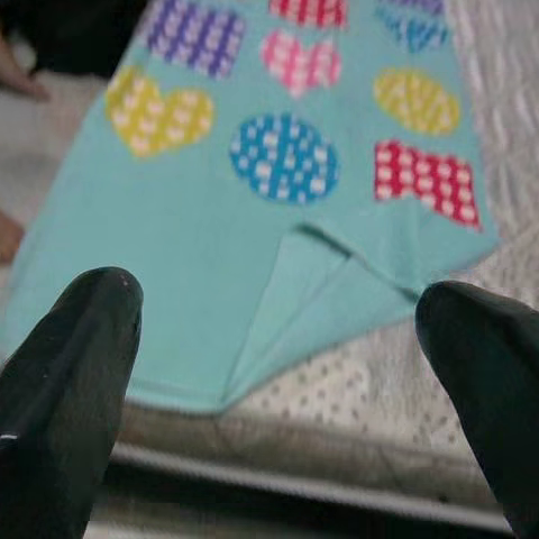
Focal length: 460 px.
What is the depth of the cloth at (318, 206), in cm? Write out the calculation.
True span ≈ 49.6 cm
Edges: (45, 206), (485, 206)
Apparent span = 485 − 45 = 440 px
Distance from the camera = focal length × true span / apparent span = 460 × 49.6 / 440 = 51.9 cm
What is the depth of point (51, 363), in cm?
6.3
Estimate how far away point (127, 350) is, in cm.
9.0
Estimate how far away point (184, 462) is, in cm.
39.2
